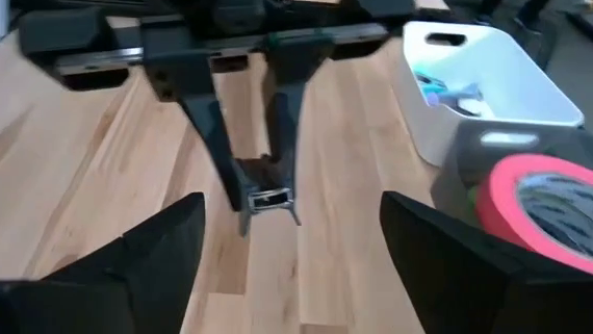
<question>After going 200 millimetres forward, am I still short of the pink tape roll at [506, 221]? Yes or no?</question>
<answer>No.</answer>
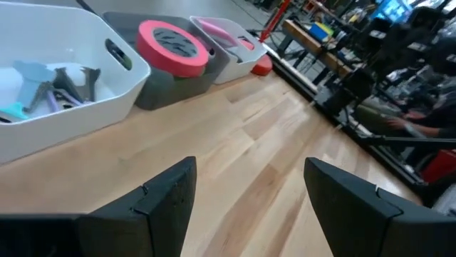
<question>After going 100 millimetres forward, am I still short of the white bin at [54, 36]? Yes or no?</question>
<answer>Yes.</answer>
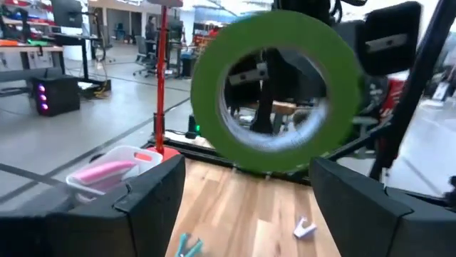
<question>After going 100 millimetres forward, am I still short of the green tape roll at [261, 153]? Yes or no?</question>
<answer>No.</answer>
